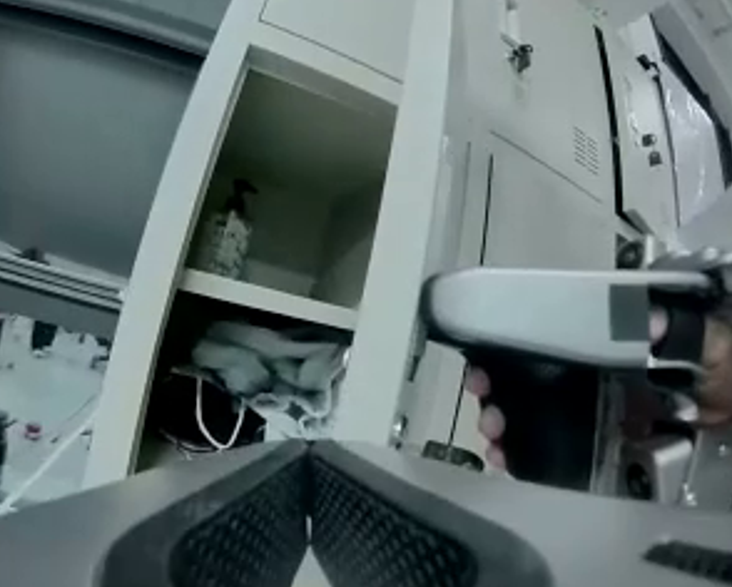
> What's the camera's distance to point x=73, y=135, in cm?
About 83.9 cm
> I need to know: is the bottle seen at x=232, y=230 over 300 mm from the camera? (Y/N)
Y
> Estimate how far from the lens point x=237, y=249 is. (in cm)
About 50.6 cm
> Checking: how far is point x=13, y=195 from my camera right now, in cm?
About 80.1 cm
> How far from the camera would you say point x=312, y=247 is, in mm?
About 723 mm
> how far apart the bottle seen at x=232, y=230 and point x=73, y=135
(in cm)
About 83.6 cm
